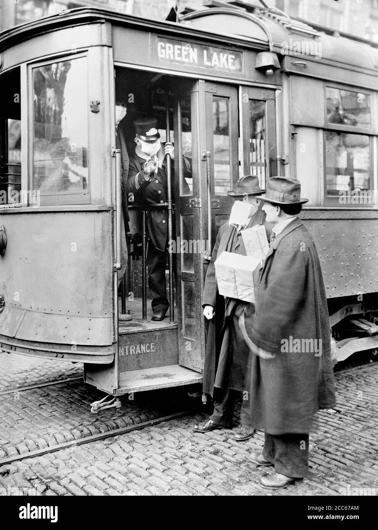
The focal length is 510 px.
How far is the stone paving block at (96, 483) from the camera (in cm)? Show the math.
Endpoints: (88, 477), (106, 493)
True size ≈ 16.5 cm
Size in pixels = √((106 - 88)² + (493 - 477)²) = 24 px
Distance from the camera = focal length × true size / size in pixels = 510 × 16.5 / 24 = 350.6 cm
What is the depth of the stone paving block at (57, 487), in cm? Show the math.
Endpoints: (49, 482), (64, 494)
True size ≈ 13.2 cm
Size in pixels = √((64 - 49)² + (494 - 482)²) = 19 px
Distance from the camera = focal length × true size / size in pixels = 510 × 13.2 / 19 = 354.3 cm
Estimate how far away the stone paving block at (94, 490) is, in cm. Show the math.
Endpoints: (83, 486), (103, 495)
True size ≈ 14.4 cm
Size in pixels = √((103 - 83)² + (495 - 486)²) = 22 px
Distance from the camera = focal length × true size / size in pixels = 510 × 14.4 / 22 = 333.8 cm
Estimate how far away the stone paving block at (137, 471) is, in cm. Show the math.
Endpoints: (128, 468), (149, 473)
True size ≈ 15.8 cm
Size in pixels = √((149 - 128)² + (473 - 468)²) = 22 px
Distance from the camera = focal length × true size / size in pixels = 510 × 15.8 / 22 = 366.3 cm
